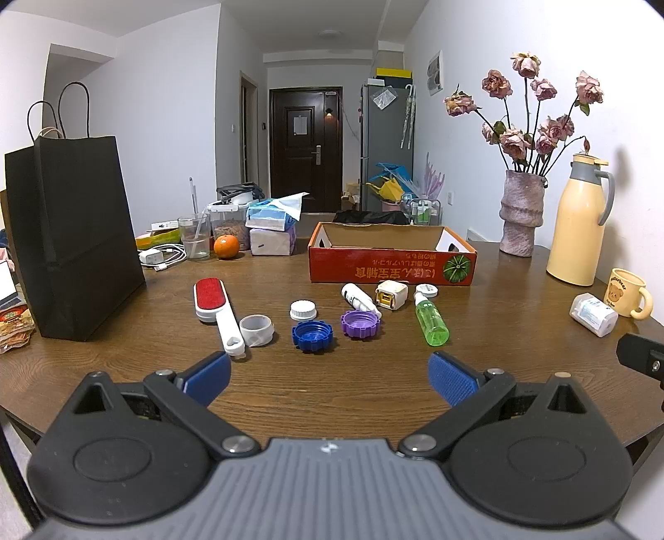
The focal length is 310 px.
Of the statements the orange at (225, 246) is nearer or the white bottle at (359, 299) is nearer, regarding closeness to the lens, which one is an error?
the orange is nearer
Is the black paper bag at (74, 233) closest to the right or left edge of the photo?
left
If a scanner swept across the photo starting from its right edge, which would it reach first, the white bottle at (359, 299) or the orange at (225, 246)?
the white bottle
